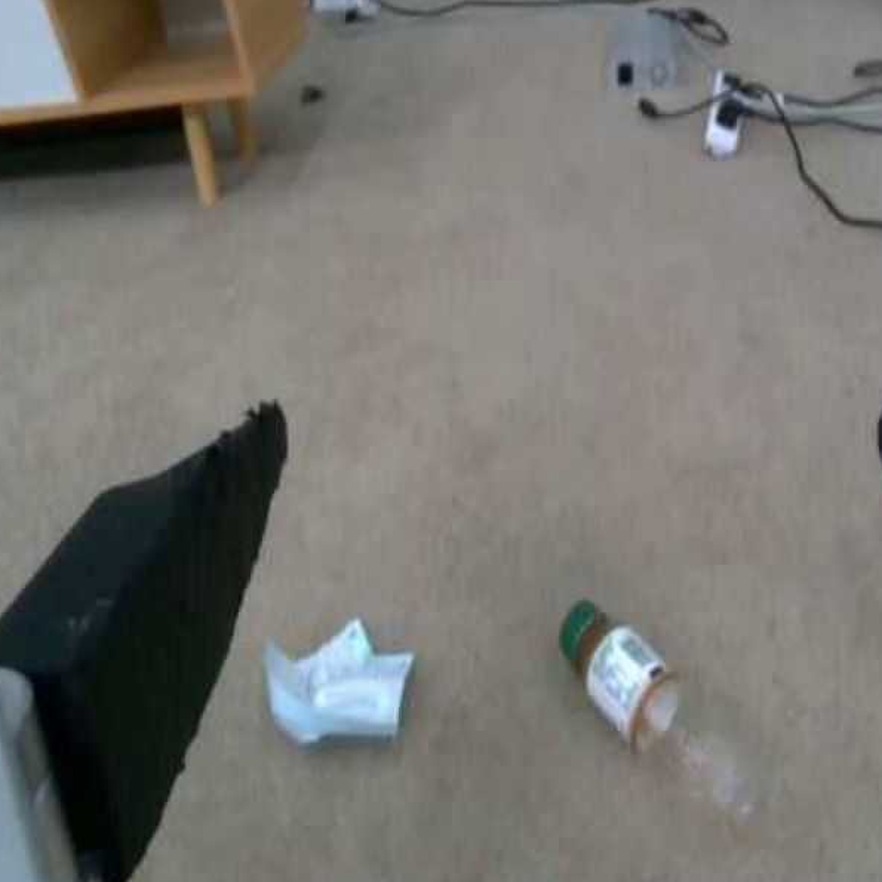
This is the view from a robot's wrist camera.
How wide does the bottle located at [624, 673] measure (centimeters)? Leave out the unit. -> 5.3
Estimate, in the real 3D scene, the distance from the bottle located at [624, 673] to the white tissue located at [343, 688]. Give it in centimeters. Leave out the unit. -> 22.2
